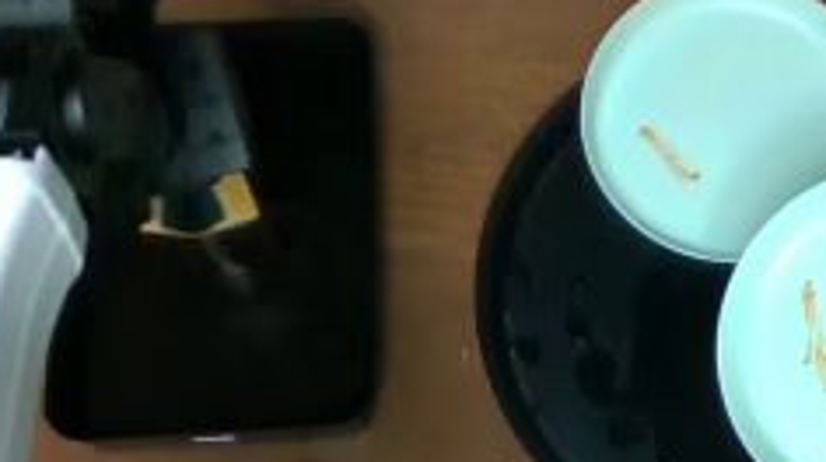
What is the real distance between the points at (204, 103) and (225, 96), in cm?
1.0
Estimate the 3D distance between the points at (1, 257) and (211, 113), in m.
0.228
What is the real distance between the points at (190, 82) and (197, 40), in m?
0.019
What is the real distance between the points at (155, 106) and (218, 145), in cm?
4.6
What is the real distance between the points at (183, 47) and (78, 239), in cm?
19.1
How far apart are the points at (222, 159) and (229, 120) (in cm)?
1.7
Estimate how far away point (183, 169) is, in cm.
71.2
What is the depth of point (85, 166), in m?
0.555
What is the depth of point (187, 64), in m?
0.706
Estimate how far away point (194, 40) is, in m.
0.705
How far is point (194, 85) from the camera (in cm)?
70.8
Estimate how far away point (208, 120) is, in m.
0.710
